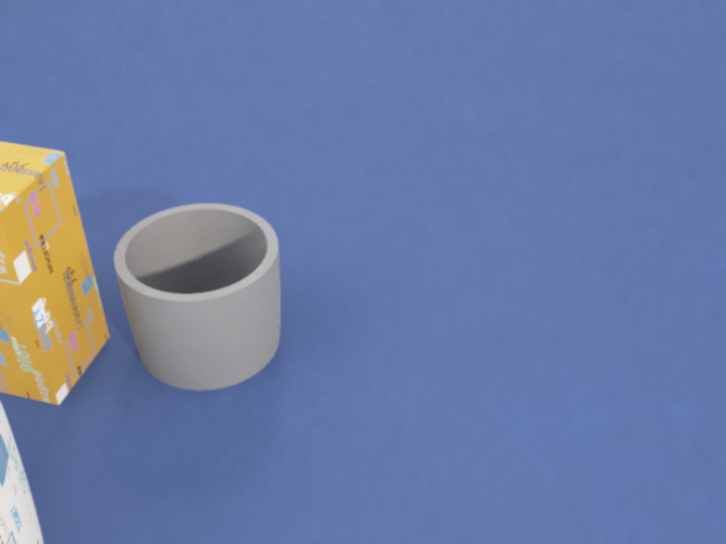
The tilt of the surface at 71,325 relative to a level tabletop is 90°.
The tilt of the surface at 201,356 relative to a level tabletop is 87°.
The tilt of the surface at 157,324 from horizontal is 89°.
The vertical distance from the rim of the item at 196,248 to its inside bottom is 4.6 centimeters.
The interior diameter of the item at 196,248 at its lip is 5.5 centimeters.
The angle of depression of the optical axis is 39°.
